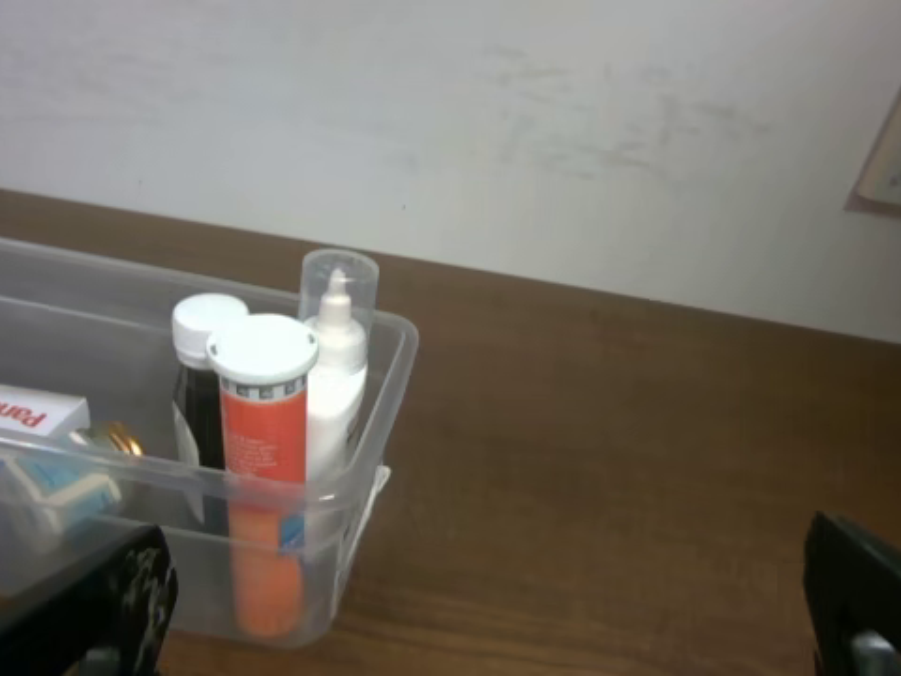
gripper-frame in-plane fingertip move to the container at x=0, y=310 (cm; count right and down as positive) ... (-25, 5)
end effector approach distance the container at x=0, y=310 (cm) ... 23
